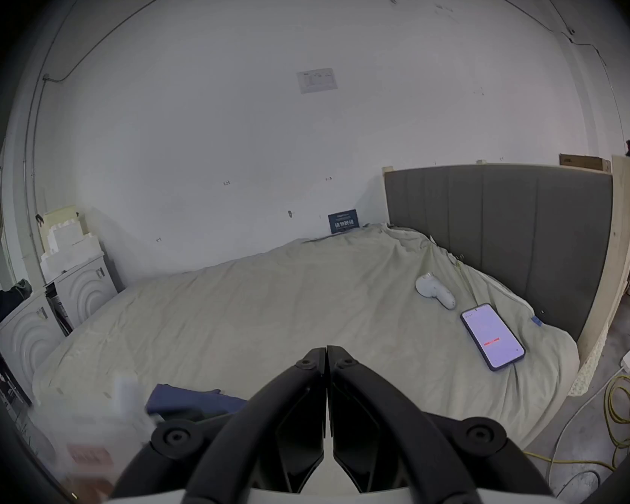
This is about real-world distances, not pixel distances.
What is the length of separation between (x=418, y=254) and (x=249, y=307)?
0.583 metres

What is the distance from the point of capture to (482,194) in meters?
0.400

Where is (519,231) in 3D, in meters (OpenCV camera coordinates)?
(0.415, -0.044, 0.300)

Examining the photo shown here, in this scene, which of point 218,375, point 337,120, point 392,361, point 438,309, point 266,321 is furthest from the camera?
point 337,120

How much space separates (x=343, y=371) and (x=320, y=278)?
2.113 feet

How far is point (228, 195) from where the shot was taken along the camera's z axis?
122.5 centimetres

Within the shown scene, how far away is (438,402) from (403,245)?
61.7cm

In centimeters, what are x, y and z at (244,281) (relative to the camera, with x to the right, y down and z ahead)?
(-29.4, 12.3, 86.1)

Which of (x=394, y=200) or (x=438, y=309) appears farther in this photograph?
(x=394, y=200)

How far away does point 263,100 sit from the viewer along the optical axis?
3.469 ft

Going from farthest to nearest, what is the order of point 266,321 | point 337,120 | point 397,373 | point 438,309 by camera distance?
point 337,120
point 266,321
point 438,309
point 397,373

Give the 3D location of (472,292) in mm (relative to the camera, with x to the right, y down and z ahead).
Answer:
(377, 97, 417)

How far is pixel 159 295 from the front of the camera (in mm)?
941

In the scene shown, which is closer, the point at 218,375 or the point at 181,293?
the point at 218,375

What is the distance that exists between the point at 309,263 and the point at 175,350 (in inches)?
22.93

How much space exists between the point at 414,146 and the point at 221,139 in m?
1.209

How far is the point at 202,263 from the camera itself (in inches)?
52.78

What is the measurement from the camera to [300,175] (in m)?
1.212

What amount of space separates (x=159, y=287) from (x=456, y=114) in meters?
2.243

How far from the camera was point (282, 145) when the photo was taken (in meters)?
1.153

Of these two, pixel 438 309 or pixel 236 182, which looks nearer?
pixel 438 309

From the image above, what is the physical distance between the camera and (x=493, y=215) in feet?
1.235

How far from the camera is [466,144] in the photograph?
1.151 metres
